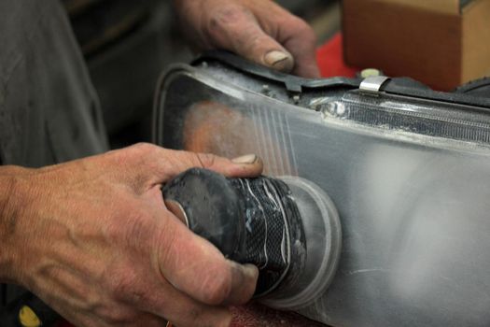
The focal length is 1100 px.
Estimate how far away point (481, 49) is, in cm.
95.5
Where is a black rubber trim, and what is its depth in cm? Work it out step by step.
Pixel: (273, 74)
Edge pixels: (199, 57), (357, 87)
Apparent size = sqrt((357 - 199)**2 + (87 - 57)**2) = 161 px
Real size ~ 11.4 cm
Distance = focal length * real size / apparent size = 1100 * 11.4 / 161 = 77.9 cm
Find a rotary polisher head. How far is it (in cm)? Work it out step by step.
Pixel: (265, 230)
Edge pixels: (175, 177), (334, 269)
Apparent size = sqrt((334 - 175)**2 + (269 - 177)**2) = 184 px
Real size ~ 11.4 cm
Distance = focal length * real size / apparent size = 1100 * 11.4 / 184 = 68.2 cm
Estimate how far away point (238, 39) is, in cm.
88.1
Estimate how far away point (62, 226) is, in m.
0.684
